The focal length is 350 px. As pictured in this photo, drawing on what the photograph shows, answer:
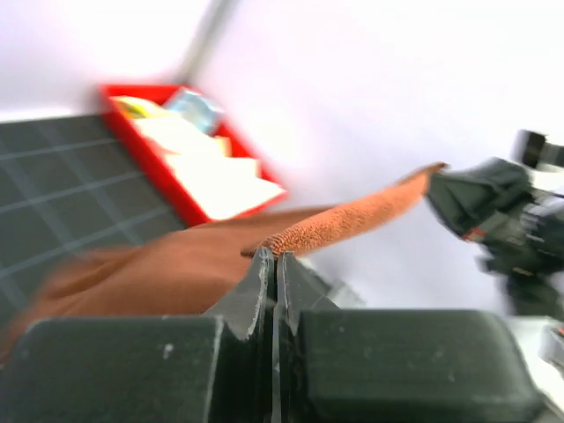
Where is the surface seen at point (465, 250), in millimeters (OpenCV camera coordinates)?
(426, 87, 801)

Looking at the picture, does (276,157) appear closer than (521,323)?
No

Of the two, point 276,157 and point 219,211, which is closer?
point 219,211

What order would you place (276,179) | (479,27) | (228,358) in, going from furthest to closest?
(276,179) → (479,27) → (228,358)

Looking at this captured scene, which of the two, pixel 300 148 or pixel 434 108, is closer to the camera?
pixel 434 108

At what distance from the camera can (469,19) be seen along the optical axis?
659mm

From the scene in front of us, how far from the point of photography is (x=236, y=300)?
0.088m

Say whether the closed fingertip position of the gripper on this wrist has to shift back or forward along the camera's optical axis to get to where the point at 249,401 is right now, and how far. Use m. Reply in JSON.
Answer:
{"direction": "back", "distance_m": 0.088}

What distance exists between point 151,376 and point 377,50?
842 mm

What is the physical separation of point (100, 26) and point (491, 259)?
31.39 inches

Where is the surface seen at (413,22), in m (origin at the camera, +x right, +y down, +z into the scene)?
(0.269, -0.392, 0.703)

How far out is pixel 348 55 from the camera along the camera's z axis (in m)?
0.787

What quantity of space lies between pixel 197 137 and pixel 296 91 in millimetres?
277

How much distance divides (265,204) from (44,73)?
0.533 metres

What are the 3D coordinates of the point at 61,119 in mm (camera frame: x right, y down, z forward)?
(-478, -203, 738)

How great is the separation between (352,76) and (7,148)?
0.714 metres

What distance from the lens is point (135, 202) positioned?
71.9 centimetres

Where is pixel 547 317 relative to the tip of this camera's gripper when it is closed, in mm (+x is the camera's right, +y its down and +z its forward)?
(334, 112, 278)

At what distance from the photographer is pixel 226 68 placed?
3.138 ft

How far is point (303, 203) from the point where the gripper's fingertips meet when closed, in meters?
0.825

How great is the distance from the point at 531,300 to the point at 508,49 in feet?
1.589

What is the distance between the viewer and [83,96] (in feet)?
2.564

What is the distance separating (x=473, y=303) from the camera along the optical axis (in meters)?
0.838

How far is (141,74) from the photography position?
86.0cm

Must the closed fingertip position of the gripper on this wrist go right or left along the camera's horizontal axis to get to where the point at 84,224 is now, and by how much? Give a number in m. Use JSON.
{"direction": "left", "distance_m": 0.357}

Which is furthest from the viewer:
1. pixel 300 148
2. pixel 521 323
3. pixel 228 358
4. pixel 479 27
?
pixel 300 148

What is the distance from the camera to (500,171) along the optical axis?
0.388 meters
